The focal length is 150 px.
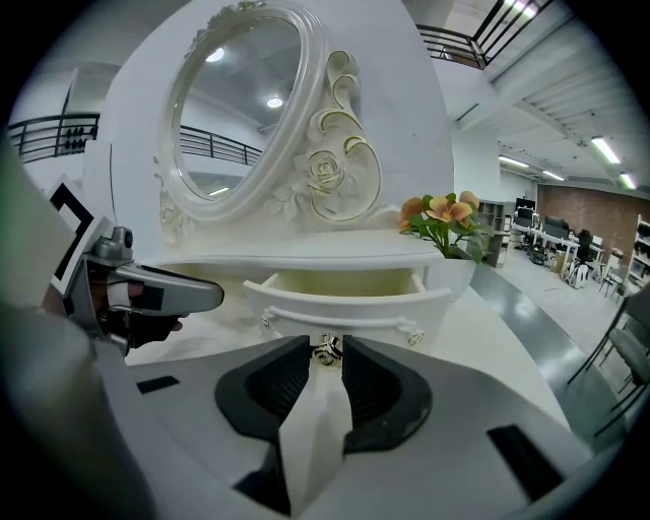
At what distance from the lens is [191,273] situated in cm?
33.8

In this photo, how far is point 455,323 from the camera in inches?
5.70

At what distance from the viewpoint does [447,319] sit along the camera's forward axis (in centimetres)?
15.4

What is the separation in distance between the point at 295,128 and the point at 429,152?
0.23 meters

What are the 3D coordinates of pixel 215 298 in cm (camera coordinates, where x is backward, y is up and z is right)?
(-12.8, -3.7, -10.7)

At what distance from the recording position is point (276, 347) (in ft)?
0.27

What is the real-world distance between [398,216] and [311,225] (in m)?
0.14

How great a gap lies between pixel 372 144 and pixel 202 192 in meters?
0.41

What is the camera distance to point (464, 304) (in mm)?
169

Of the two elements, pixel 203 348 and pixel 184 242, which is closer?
pixel 203 348

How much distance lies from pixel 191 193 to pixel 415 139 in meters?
0.52

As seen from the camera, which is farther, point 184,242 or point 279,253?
point 184,242

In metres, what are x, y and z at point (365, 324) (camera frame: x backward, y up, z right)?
(-0.101, -0.045, 0.027)

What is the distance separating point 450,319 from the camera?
0.502ft

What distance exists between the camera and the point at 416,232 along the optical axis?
18.4 centimetres

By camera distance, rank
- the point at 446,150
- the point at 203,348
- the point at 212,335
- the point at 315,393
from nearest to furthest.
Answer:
the point at 315,393 < the point at 203,348 < the point at 212,335 < the point at 446,150

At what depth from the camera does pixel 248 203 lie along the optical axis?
0.26m

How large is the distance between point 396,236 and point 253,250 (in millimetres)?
186

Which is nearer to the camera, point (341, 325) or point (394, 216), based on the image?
point (341, 325)

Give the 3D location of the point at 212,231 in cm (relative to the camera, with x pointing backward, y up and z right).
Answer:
(-31.0, 6.9, -26.7)

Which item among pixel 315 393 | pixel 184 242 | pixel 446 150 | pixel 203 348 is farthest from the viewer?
pixel 184 242

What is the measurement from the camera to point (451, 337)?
129 mm

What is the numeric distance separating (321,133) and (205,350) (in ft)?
1.12
